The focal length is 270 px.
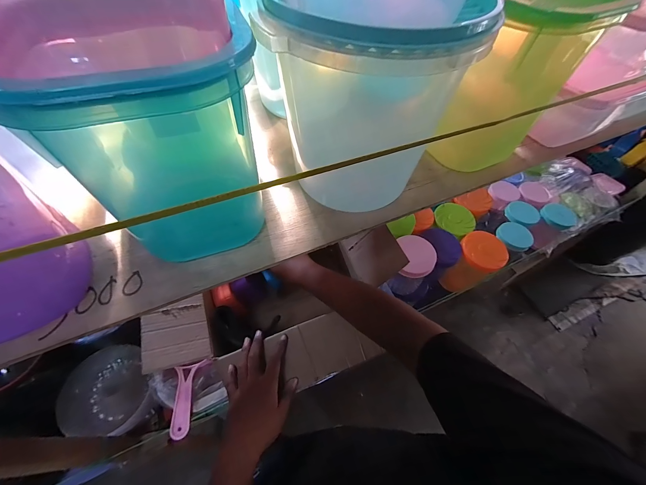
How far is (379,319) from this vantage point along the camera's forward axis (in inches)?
16.11

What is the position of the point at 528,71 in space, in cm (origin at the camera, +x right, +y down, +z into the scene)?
(22.4, -18.7, 29.8)

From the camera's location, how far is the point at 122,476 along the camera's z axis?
1.082 meters

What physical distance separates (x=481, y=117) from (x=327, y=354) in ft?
1.454

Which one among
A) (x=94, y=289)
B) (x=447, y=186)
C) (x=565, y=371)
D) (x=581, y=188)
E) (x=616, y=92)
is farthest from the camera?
(x=565, y=371)

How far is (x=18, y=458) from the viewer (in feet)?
1.273

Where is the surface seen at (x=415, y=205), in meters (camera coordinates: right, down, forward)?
(0.101, -0.041, 0.299)

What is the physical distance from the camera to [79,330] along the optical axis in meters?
0.214

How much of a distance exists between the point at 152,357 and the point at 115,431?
30.5cm

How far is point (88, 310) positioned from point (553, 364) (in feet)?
5.975

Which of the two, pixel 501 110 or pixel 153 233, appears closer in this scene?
pixel 153 233

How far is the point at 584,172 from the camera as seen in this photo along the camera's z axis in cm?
99.7

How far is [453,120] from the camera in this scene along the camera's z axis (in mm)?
403

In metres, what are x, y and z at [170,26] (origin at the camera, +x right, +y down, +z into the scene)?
(-0.100, -0.141, 0.178)

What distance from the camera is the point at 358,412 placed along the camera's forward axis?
1.163 m

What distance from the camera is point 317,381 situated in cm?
48.5

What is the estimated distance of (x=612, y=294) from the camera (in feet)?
5.079

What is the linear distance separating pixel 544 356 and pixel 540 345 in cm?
5.1

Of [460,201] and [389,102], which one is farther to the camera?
[460,201]

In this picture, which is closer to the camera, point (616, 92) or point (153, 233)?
point (153, 233)

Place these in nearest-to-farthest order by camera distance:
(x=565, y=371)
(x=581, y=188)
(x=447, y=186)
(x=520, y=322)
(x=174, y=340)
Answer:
(x=447, y=186), (x=174, y=340), (x=581, y=188), (x=565, y=371), (x=520, y=322)

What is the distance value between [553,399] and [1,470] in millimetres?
1780

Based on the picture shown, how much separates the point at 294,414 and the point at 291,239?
1.292 metres
